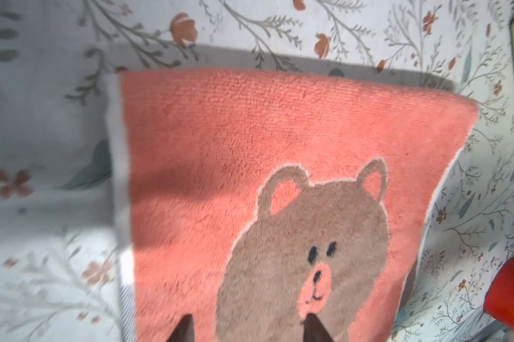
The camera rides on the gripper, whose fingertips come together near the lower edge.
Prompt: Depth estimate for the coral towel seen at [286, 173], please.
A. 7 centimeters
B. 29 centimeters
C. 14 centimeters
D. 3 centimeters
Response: C.

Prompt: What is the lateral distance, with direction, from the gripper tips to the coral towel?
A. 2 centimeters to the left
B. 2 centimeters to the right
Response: B.

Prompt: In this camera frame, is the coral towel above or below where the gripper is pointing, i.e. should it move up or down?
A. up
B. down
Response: A.

